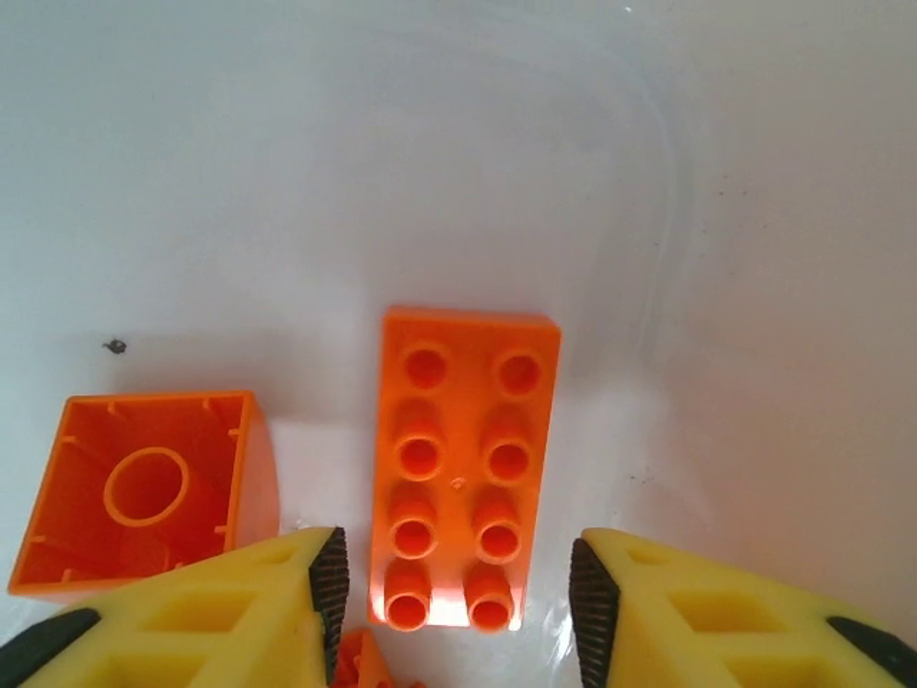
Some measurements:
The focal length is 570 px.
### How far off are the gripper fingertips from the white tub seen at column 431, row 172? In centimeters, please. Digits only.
6.4

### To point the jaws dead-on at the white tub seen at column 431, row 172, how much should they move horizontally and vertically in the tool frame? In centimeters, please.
left by 0.5 and up by 5.7

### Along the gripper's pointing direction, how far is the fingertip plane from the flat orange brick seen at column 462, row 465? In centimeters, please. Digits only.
1.3

